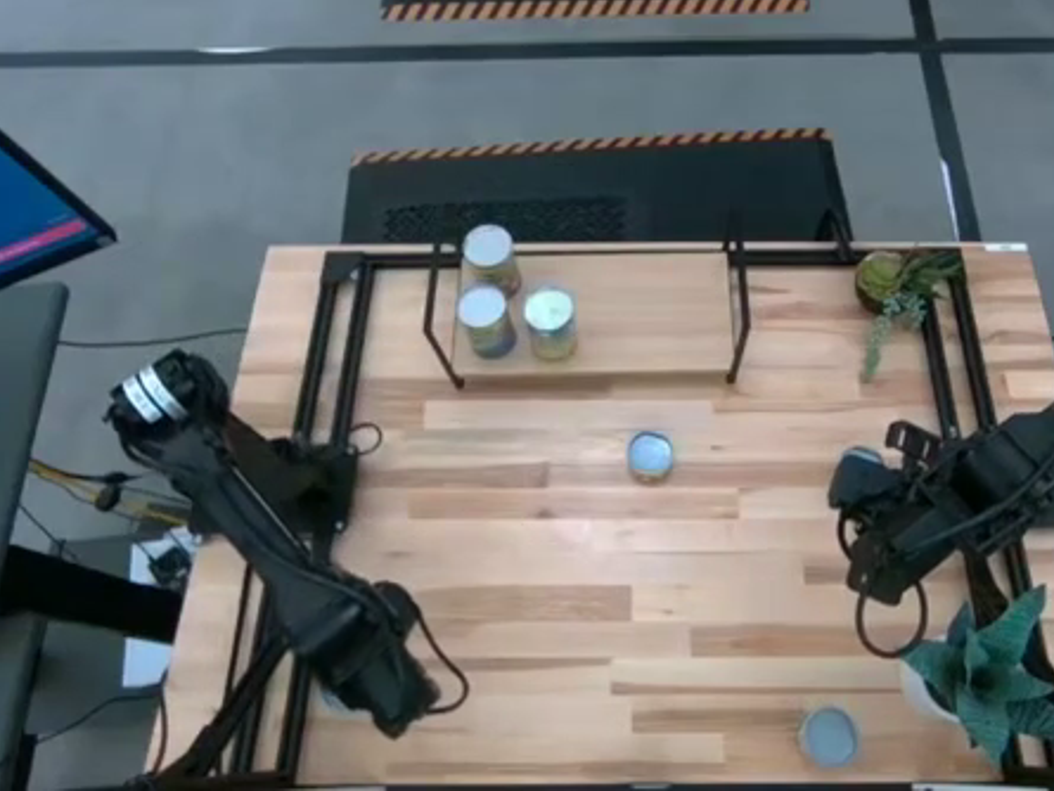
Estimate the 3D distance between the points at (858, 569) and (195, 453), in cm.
60.0
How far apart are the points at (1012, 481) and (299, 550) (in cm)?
59.1
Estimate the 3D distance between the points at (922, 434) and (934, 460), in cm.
2.9
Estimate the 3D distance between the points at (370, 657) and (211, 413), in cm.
26.2
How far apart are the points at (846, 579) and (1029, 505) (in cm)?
20.7
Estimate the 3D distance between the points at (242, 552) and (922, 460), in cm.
64.0
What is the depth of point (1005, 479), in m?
0.581
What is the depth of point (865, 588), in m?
0.715
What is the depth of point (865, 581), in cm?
71.5
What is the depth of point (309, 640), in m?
0.646
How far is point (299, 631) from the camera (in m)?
0.646
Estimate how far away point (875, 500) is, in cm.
71.0
